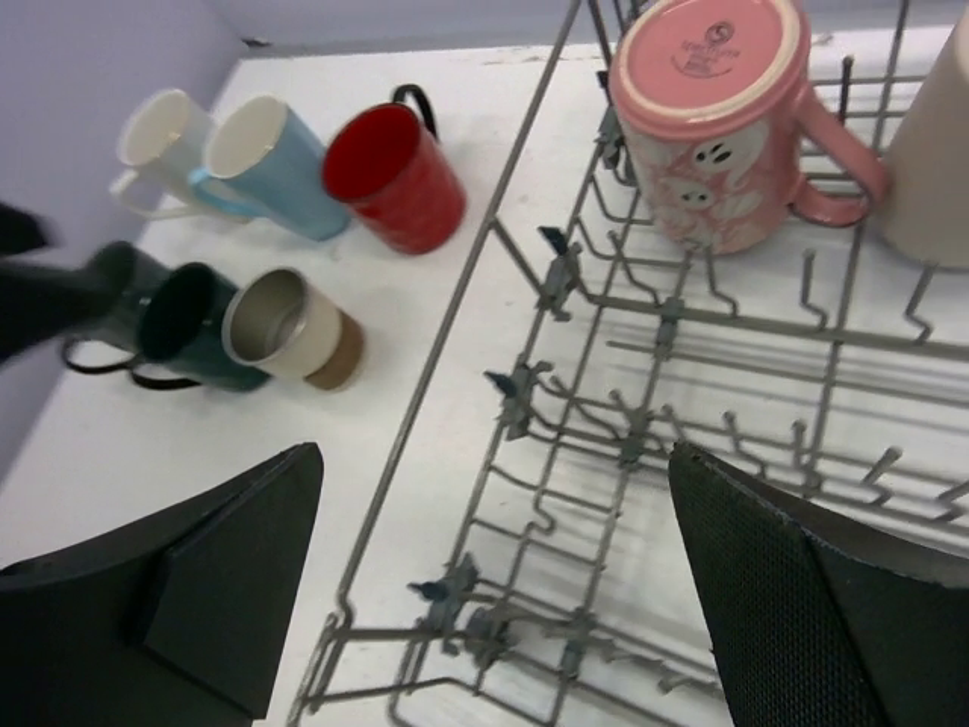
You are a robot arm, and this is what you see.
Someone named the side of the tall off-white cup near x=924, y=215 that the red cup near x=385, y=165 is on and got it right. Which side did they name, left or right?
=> left
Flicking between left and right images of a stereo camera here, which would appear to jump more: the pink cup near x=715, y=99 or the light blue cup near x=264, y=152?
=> the pink cup
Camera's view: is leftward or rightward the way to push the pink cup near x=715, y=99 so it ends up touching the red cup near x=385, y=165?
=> leftward
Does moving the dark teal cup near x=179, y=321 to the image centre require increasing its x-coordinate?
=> yes
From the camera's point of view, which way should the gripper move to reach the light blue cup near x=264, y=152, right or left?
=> left
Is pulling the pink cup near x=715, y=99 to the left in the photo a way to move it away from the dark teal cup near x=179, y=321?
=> no
